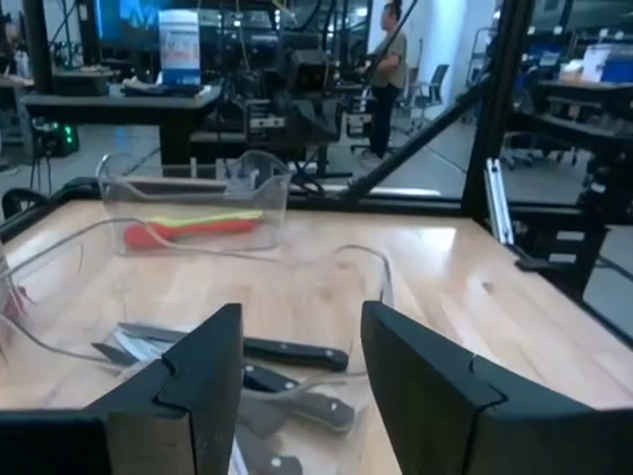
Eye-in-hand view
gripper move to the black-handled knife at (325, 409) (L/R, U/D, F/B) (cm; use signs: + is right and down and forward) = [3.4, 14.9, 13.5]
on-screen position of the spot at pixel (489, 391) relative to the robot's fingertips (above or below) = below
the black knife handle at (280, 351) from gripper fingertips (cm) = 25.5
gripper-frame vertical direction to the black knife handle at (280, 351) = down
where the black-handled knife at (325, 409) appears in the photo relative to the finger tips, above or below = below
